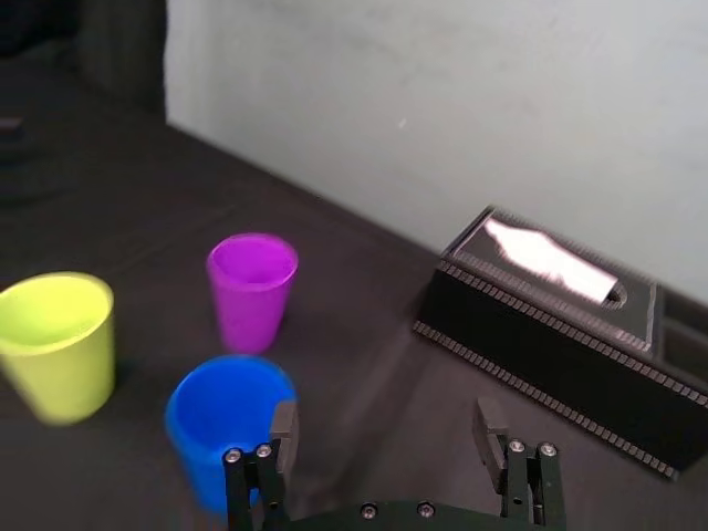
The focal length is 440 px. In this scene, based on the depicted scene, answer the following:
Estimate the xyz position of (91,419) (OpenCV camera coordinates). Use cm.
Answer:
(-18.0, 10.0, 29.1)

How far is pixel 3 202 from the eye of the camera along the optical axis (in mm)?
449

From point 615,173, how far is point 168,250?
0.607m

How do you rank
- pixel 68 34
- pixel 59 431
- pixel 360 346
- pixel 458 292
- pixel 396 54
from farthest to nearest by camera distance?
pixel 68 34 → pixel 396 54 → pixel 360 346 → pixel 458 292 → pixel 59 431

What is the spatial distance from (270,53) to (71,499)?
811 millimetres

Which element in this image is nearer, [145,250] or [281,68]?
[145,250]

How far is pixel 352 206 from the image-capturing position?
897 mm

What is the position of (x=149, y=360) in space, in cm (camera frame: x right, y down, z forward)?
(-16.2, 6.8, 33.8)

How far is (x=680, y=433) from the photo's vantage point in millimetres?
317

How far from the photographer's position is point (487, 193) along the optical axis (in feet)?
2.422

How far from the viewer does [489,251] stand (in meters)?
0.378

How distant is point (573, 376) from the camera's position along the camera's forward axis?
13.53 inches

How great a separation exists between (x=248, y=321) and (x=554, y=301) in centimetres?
23.8

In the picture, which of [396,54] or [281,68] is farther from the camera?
[281,68]

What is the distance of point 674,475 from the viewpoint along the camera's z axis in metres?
0.336

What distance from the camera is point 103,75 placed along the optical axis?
85.2 centimetres

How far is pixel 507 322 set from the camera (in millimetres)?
355

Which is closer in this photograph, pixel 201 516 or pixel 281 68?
pixel 201 516

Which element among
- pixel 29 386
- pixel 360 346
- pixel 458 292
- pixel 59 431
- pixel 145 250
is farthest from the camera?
pixel 145 250

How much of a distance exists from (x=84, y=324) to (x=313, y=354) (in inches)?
6.78

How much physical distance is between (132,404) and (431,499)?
0.220 metres

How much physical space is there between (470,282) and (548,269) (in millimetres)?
72

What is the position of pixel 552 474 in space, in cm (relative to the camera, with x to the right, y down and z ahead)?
(6.4, 6.7, 14.3)
